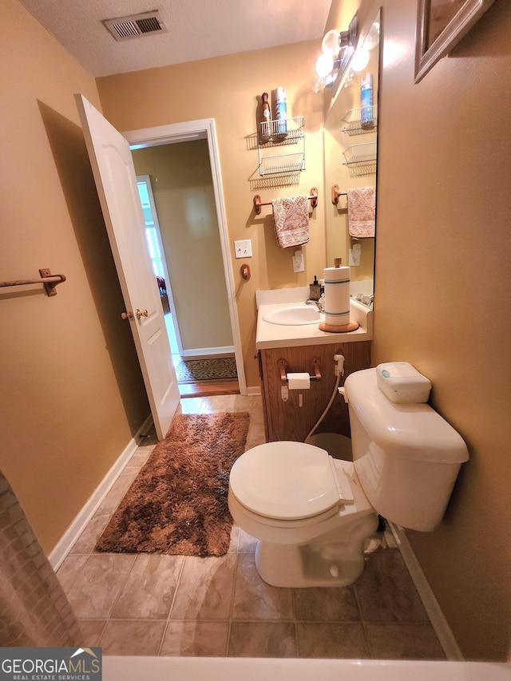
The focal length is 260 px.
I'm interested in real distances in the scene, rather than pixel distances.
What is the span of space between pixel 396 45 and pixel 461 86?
43cm

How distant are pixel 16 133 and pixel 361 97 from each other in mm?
1486

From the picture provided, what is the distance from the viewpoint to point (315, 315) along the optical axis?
1638 millimetres

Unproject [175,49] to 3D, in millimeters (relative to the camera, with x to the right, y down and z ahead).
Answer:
(-483, -1749, 1550)

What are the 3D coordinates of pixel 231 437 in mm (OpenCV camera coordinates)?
(-167, 669, 1770)

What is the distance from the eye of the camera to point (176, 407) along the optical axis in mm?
2182

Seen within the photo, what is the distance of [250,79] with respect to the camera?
65.0 inches

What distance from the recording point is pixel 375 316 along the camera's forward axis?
1148 mm

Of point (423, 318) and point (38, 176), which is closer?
point (423, 318)

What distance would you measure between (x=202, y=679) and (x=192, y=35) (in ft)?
8.45

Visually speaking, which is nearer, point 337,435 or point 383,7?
point 383,7

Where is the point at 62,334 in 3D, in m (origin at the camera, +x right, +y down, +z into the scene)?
(-0.95, -0.03, 1.27)

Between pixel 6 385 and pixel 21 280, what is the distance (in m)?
0.41

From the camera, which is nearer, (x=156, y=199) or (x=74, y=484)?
(x=74, y=484)

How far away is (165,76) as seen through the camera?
168 cm

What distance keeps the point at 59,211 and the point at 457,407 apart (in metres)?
1.85

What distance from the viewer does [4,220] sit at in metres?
1.02

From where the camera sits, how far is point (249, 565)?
1037 millimetres

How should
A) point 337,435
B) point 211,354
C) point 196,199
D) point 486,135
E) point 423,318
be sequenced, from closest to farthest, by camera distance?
point 486,135, point 423,318, point 337,435, point 196,199, point 211,354

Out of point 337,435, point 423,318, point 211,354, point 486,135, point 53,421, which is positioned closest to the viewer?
point 486,135

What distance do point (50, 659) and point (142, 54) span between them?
102 inches

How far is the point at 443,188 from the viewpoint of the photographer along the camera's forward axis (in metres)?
0.65

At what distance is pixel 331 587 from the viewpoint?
942 millimetres
